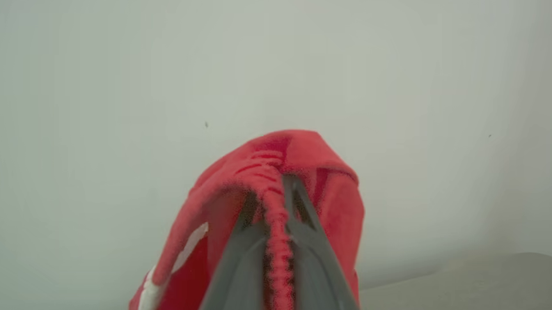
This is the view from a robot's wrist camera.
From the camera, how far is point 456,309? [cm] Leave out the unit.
47.7
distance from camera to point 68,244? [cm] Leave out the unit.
43.8
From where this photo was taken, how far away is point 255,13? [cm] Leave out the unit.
42.2
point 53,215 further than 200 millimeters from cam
Yes.
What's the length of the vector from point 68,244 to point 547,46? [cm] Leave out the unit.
91.5
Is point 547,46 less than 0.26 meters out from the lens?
No.
